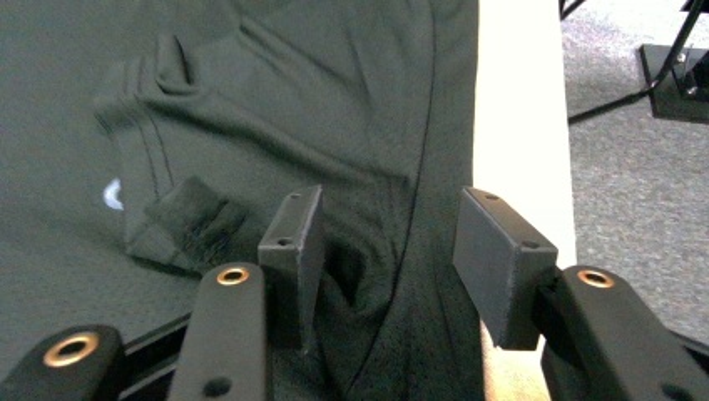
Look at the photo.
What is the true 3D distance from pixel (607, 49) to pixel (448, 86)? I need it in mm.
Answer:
About 1293mm.
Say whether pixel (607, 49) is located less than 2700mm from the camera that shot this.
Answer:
Yes.
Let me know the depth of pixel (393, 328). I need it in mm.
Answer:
About 98mm.
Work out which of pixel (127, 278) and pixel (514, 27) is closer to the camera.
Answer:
Pixel (127, 278).
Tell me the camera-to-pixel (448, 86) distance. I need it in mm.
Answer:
About 162mm.
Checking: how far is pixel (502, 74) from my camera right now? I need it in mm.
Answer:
About 161mm.
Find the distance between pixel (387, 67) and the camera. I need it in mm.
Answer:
About 175mm.
